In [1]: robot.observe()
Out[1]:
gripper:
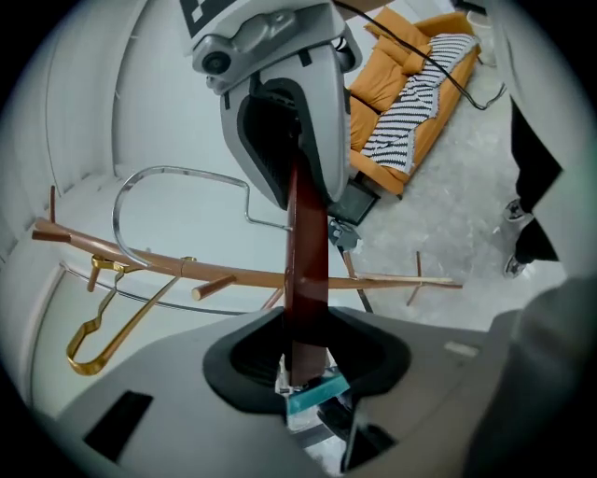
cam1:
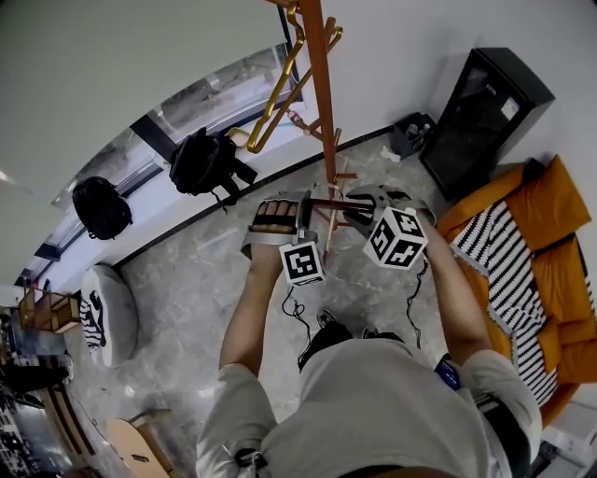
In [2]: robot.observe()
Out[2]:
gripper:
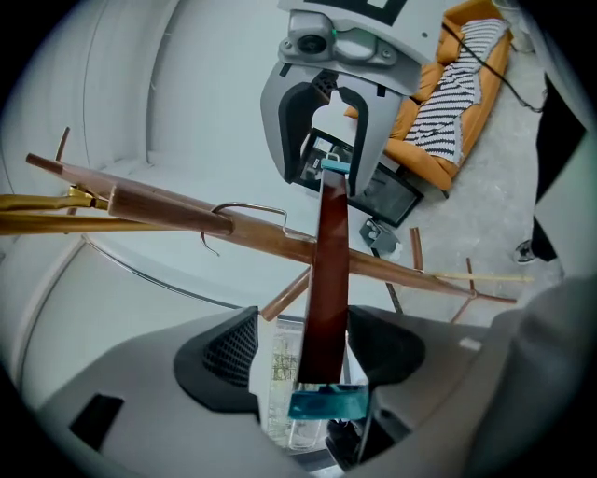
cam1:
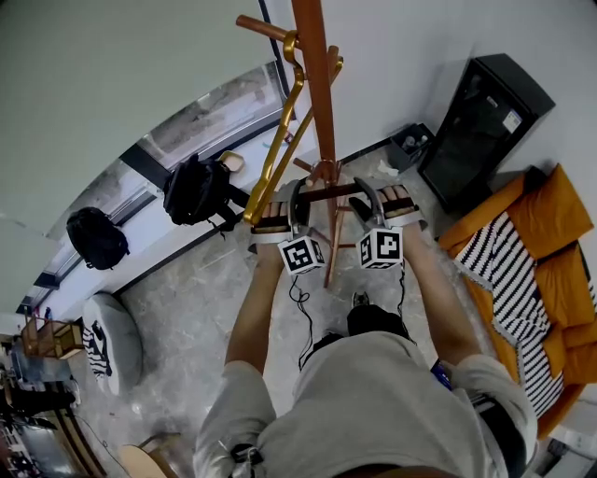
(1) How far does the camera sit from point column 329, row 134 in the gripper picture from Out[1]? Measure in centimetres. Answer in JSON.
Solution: {"answer_cm": 6.7}
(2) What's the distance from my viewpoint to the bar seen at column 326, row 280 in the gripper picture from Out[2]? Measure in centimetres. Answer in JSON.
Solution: {"answer_cm": 10.4}
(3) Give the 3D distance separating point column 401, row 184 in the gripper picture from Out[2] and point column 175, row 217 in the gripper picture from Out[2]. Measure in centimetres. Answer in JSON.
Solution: {"answer_cm": 126.3}
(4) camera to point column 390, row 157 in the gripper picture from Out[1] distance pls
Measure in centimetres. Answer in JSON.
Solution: {"answer_cm": 78.2}
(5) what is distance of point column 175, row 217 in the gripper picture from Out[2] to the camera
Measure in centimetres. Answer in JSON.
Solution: {"answer_cm": 6.8}
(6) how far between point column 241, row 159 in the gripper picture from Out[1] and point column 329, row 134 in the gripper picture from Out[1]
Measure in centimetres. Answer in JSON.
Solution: {"answer_cm": 7.7}
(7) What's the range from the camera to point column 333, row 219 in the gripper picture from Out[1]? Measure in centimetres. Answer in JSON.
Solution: {"answer_cm": 144.6}
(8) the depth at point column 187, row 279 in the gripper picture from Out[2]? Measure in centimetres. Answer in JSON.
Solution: {"answer_cm": 58.8}
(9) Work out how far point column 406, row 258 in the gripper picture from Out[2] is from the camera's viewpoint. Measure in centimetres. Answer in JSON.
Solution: {"answer_cm": 101.9}
